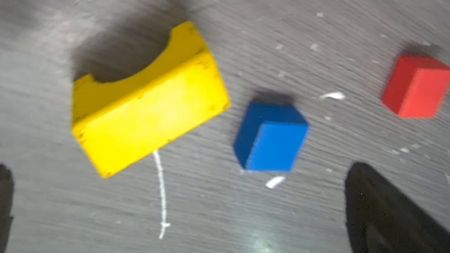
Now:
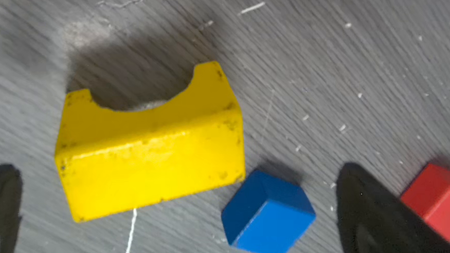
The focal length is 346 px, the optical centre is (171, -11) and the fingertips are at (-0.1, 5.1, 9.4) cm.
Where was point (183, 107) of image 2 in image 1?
[165, 62]
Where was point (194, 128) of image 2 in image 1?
[176, 75]
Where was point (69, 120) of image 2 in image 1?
[77, 101]
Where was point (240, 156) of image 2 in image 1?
[221, 87]
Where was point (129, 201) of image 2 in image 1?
[142, 149]
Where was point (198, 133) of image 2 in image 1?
[181, 79]
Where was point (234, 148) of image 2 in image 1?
[213, 82]
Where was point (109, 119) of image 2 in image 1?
[107, 90]
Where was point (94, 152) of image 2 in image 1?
[101, 118]
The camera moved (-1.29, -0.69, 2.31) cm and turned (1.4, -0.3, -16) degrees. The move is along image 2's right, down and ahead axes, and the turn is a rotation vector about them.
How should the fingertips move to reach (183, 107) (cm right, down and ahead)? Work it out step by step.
Same point in image 1: (165, 62)
Lens distortion: small
Without the rotation = (165, 62) rotated by (-1.4, 0.3, 16) degrees = (146, 66)
Shift in y = 66 - 107 = -41 px
Pixels from centre = 66 - (-11) = 77 px
Depth = (focal length * move down - pixels from centre * move ahead) / shift = (346 * (-0.69) - 77 * 2.31) / (-41) = (-238.74 - 177.87) / (-41) = -416.61 / (-41) = 10.2 cm
Right of the camera: about 0.4 cm
Down from the camera: about 3.3 cm
Offset = (right, down, depth) - fingertips = (0.4, 3.3, 10.2) - (-0.1, 5.1, 9.4) = (0.5, -1.8, 0.8) cm
Between the fingers? no
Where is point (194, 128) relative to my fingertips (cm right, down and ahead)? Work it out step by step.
Same point in image 1: (176, 75)
Lens distortion: small
Without the rotation = (176, 75) rotated by (-1.4, 0.3, 16) degrees = (153, 82)
Shift in y = 82 - 128 = -46 px
Pixels from centre = 82 - (-11) = 93 px
Depth = (focal length * move down - pixels from centre * move ahead) / shift = (346 * (-0.69) - 93 * 2.31) / (-46) = (-238.74 - 214.83) / (-46) = -453.57 / (-46) = 9.9 cm
Right of the camera: about 0.7 cm
Down from the camera: about 3.7 cm
Offset = (right, down, depth) - fingertips = (0.7, 3.7, 9.9) - (-0.1, 5.1, 9.4) = (0.8, -1.4, 0.5) cm
Between the fingers? maybe
